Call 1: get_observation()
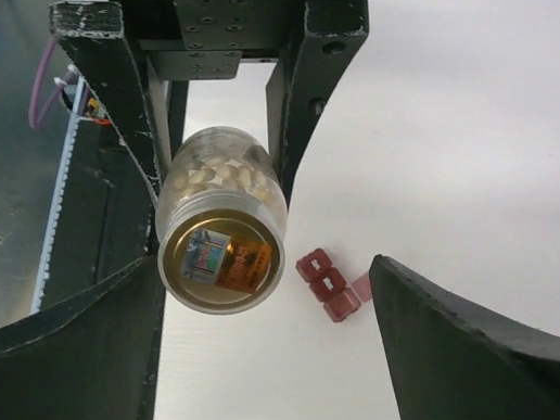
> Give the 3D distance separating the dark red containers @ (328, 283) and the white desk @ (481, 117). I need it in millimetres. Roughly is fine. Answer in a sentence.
That's roughly 346mm.
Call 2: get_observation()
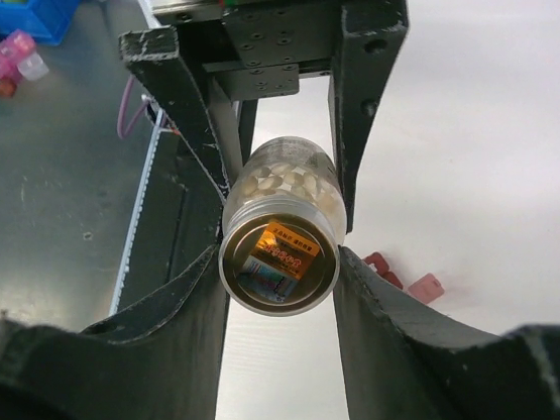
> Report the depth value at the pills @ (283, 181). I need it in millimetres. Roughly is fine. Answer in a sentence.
It's 145mm away.
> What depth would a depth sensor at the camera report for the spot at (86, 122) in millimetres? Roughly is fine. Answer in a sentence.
The depth is 639mm.
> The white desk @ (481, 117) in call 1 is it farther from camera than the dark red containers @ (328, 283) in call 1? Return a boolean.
True
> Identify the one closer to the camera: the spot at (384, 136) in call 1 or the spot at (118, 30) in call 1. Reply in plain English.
The spot at (118, 30) in call 1, by the look of it.
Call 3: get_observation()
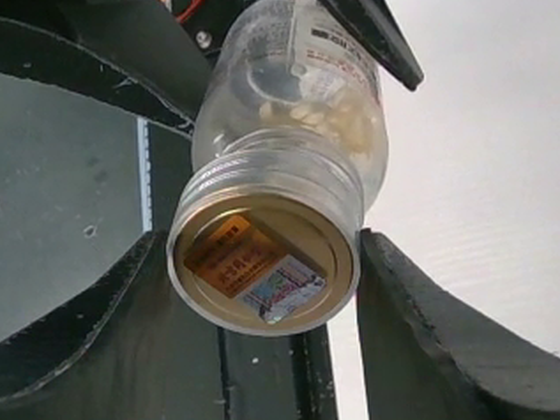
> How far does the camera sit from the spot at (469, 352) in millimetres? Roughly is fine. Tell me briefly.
Roughly 84mm from the viewpoint.
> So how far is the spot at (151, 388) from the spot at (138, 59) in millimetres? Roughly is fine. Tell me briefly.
Best guess: 115mm.
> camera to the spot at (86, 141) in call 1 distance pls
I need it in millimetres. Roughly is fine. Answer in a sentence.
That's 570mm.
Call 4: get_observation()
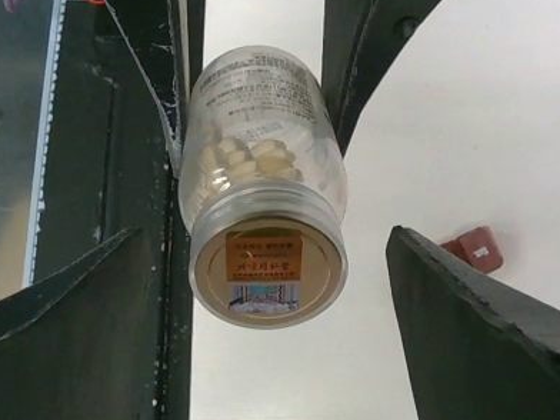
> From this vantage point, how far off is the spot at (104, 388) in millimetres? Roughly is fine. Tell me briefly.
Close to 110mm.
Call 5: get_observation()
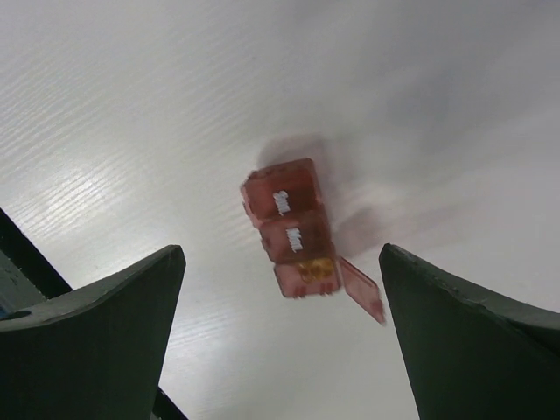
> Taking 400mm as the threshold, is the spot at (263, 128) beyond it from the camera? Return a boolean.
False
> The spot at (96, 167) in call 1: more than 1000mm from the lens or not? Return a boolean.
False
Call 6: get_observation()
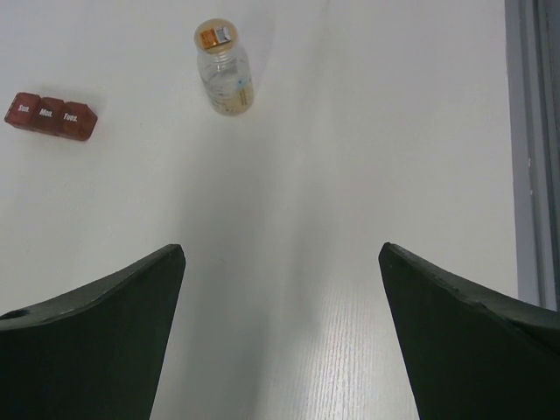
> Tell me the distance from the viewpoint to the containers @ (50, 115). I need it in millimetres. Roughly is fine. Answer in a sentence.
Its depth is about 362mm.
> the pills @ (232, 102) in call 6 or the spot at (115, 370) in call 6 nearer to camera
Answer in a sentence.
The spot at (115, 370) in call 6 is nearer.
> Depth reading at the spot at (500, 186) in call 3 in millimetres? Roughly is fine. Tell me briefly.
468mm from the camera.
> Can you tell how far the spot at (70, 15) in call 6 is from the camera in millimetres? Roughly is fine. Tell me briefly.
423mm from the camera.
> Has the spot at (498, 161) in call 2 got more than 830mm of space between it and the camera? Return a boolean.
False
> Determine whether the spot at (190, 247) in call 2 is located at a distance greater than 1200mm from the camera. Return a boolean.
False
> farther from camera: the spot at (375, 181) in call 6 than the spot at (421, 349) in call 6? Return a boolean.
True
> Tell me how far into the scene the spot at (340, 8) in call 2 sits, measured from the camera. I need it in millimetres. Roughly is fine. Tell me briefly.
Roughly 129mm from the viewpoint.
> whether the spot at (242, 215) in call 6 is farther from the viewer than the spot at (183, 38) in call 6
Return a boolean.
False
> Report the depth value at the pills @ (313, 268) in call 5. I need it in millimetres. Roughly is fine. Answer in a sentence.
That's 208mm.
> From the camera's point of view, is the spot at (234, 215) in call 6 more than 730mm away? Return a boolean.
False
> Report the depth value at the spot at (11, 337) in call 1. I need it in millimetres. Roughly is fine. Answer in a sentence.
Its depth is about 78mm.
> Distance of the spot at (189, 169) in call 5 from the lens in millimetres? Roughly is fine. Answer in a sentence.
The spot at (189, 169) in call 5 sits about 216mm away.
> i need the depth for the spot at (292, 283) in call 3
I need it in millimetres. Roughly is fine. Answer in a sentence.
Its depth is about 141mm.
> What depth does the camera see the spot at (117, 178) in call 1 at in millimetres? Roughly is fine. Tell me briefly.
Estimated at 555mm.
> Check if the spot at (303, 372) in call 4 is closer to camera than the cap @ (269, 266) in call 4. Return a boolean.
False
